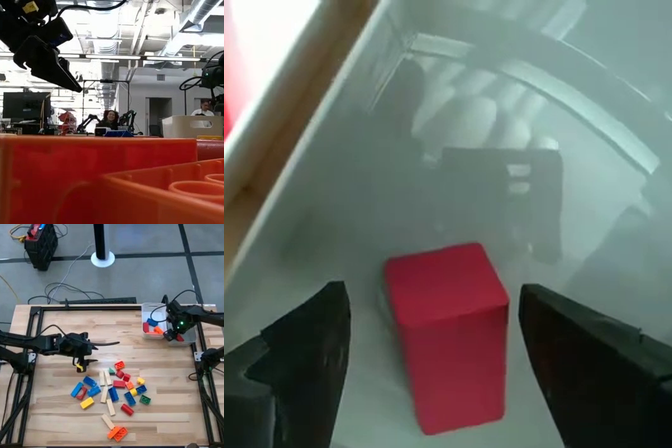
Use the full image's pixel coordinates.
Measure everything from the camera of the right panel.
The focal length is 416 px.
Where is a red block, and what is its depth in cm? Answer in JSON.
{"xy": [447, 331], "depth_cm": 11.2}
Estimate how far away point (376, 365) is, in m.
0.138
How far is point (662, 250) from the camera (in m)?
0.131
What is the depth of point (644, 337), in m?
0.075
